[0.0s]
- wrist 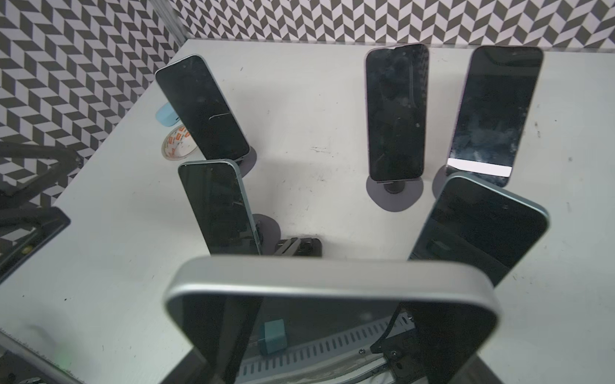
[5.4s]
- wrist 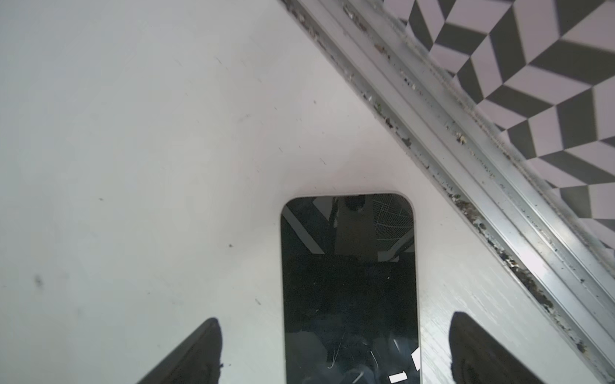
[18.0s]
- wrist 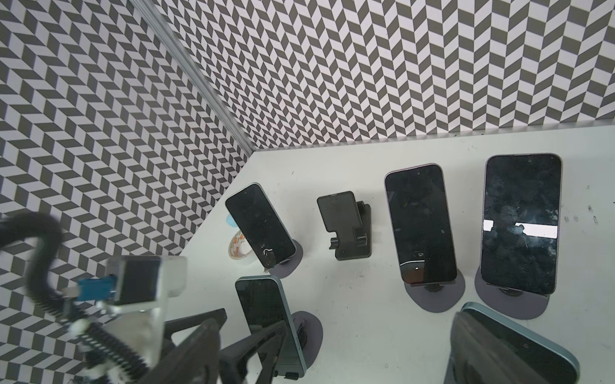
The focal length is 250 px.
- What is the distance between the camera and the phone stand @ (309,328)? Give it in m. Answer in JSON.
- {"answer_m": 0.408}
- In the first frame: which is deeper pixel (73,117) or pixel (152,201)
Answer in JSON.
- {"answer": "pixel (73,117)"}
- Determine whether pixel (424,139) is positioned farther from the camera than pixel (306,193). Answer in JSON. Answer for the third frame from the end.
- {"answer": false}
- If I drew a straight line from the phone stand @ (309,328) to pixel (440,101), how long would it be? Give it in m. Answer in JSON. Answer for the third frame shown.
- {"answer_m": 0.494}
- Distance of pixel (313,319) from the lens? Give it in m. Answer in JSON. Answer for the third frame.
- {"answer_m": 0.415}
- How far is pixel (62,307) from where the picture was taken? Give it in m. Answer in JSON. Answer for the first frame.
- {"answer_m": 0.428}
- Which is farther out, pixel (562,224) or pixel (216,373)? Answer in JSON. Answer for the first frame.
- {"answer": "pixel (562,224)"}
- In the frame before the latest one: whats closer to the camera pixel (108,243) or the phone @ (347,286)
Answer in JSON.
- {"answer": "phone @ (347,286)"}
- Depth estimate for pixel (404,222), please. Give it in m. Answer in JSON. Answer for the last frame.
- {"answer_m": 0.307}
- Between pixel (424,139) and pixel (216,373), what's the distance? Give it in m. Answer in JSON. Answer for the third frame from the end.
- {"answer_m": 0.293}
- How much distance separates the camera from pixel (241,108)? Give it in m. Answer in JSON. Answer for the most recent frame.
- {"answer_m": 0.800}
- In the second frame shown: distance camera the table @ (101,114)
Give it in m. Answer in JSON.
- {"answer_m": 0.164}
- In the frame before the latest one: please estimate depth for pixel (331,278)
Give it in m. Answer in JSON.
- {"answer_m": 0.132}
